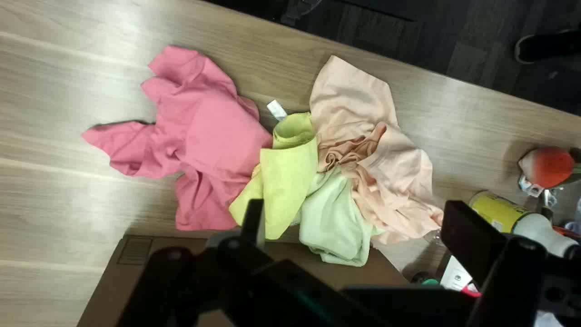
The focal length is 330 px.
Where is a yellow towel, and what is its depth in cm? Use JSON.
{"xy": [283, 174], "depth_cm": 49.1}
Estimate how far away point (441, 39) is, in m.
1.383
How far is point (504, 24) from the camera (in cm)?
140.9
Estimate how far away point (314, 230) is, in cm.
56.5
